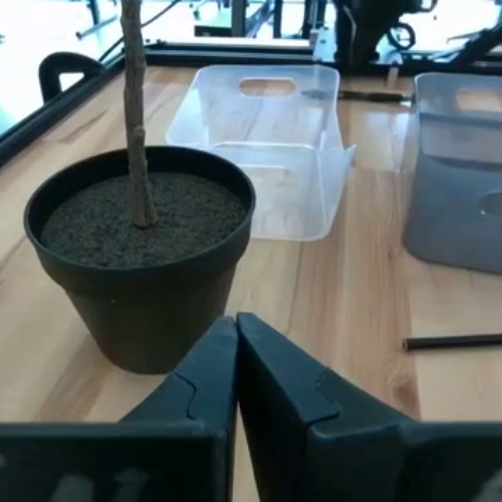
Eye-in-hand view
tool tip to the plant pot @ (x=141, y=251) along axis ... 121 mm
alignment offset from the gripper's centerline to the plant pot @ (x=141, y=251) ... 36 mm to the left and 22 mm down
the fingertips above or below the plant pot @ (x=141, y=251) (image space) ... below
